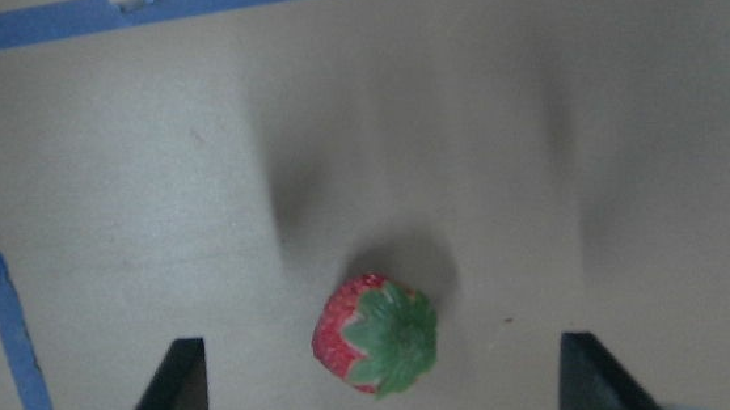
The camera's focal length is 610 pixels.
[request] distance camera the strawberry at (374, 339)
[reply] 15.7 cm from the camera.
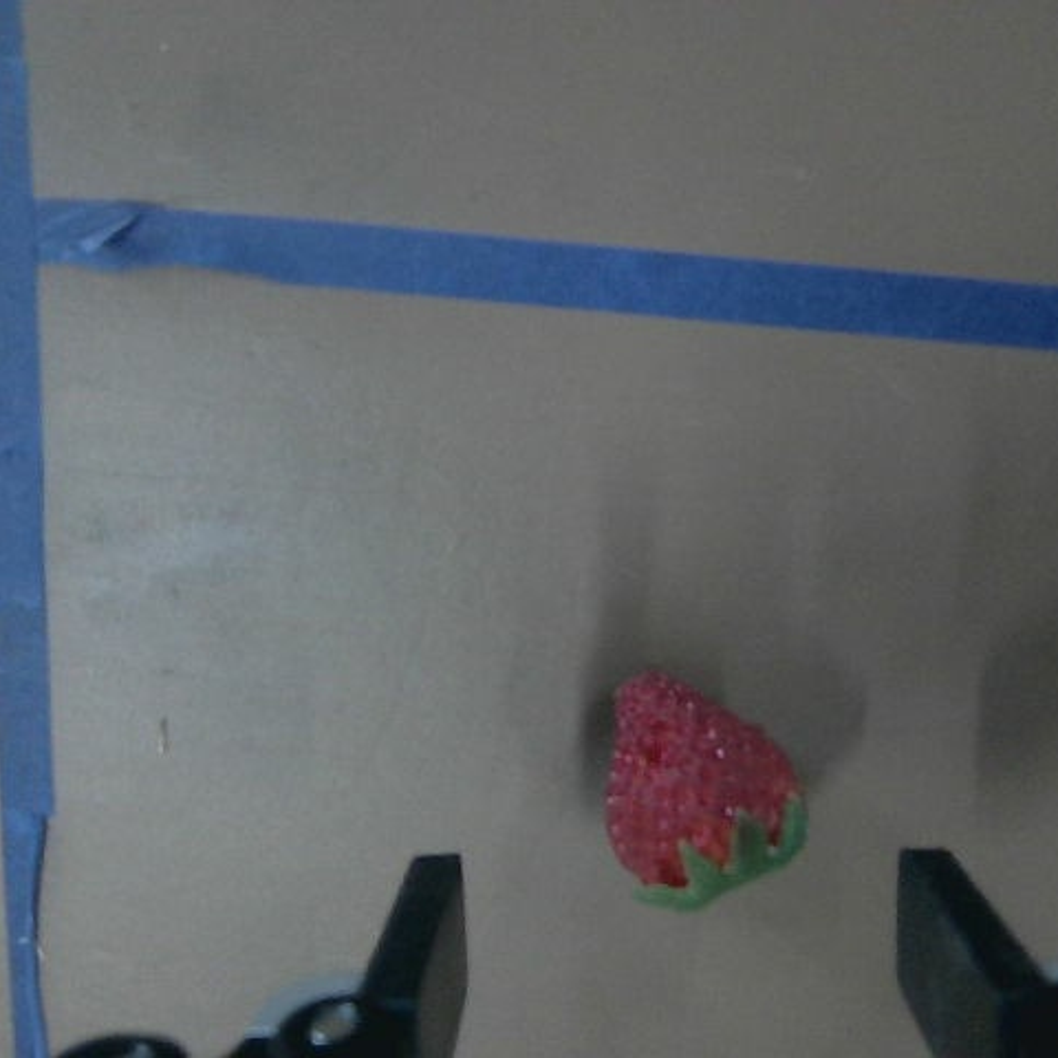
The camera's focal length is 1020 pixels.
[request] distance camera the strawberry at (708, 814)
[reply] 15.2 cm from the camera.
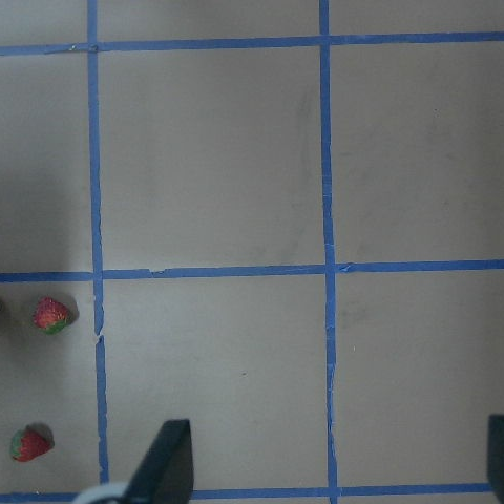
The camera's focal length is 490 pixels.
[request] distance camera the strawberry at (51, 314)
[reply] 48.5 cm from the camera.
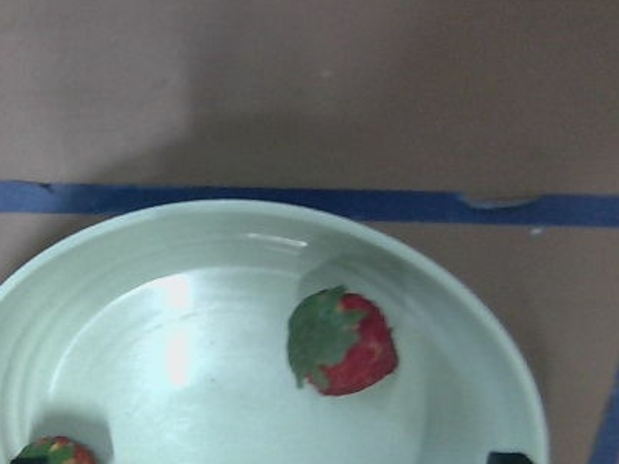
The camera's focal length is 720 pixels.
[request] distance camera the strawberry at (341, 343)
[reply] 20.3 cm from the camera.
